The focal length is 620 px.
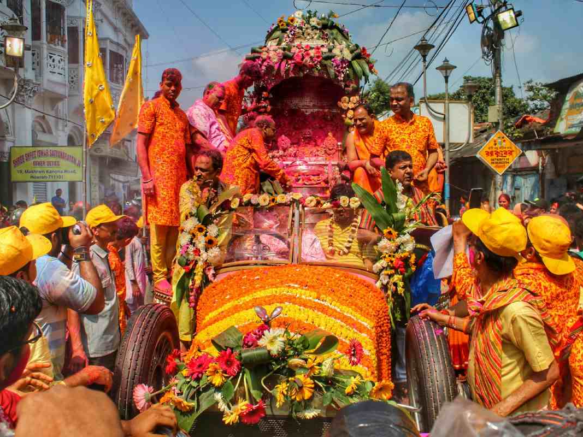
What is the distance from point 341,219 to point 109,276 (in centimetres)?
188

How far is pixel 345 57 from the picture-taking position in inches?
292

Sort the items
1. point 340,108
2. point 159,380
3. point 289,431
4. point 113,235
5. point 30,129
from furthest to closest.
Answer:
point 30,129 > point 340,108 > point 113,235 > point 159,380 > point 289,431

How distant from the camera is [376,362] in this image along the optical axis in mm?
3634

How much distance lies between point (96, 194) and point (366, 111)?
26452 mm

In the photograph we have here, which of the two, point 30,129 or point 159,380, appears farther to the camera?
point 30,129

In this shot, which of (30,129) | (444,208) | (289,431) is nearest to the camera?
(289,431)

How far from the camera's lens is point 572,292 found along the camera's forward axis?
3.69 metres

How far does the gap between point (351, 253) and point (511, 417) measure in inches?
139

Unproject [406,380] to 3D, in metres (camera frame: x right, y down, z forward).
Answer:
(0.81, 1.15, 4.39)

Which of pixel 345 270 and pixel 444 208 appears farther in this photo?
pixel 444 208

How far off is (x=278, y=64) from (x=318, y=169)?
134 centimetres

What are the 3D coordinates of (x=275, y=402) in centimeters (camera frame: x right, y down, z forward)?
(-8, 93, 315)

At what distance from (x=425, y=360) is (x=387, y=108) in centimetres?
2610

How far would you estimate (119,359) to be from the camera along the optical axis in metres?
3.80

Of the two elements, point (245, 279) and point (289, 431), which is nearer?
point (289, 431)

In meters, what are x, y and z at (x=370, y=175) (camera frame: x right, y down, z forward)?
(0.85, -0.47, 6.70)

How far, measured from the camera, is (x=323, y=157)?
25.9 ft

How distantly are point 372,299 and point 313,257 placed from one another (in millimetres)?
728

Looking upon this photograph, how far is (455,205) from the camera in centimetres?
2843

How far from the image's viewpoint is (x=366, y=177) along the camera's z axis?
6.74 meters

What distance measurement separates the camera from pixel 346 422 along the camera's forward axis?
140 cm

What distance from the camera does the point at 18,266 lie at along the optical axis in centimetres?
289
